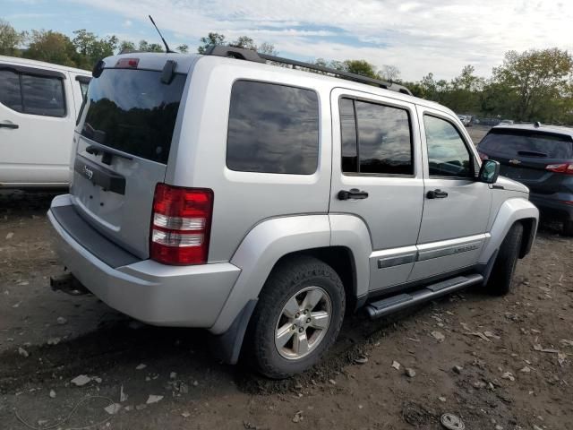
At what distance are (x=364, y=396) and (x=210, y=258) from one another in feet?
4.60

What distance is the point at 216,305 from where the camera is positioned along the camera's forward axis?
2352 millimetres

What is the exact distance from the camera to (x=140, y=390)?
2660mm

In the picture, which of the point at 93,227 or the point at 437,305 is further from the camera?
the point at 437,305

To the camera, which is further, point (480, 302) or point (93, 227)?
point (480, 302)

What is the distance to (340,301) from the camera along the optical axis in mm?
2945

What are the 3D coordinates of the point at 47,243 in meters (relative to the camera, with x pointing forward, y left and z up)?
(4.86, 2.60, -0.31)

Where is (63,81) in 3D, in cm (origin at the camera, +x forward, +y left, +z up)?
(579, 290, 174)

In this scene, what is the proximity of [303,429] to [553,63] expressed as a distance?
55685 mm

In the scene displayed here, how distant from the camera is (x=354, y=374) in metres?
3.08

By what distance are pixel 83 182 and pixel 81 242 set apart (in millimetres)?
480

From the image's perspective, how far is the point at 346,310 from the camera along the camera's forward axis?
3.29 m

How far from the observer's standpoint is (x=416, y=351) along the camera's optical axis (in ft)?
11.4

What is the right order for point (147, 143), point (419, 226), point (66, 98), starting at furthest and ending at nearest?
point (66, 98)
point (419, 226)
point (147, 143)

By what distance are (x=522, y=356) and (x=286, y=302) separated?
2.20 metres

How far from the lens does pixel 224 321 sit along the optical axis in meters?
2.43

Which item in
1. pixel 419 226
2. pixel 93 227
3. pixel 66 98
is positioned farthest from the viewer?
pixel 66 98

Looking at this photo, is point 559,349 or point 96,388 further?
point 559,349

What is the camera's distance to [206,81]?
2.23 metres

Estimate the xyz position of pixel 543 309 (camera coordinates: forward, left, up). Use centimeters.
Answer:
(458, -265, -97)

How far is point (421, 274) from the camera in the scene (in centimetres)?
363

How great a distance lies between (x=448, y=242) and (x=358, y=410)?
5.56ft

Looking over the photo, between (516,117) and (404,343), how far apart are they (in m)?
57.3
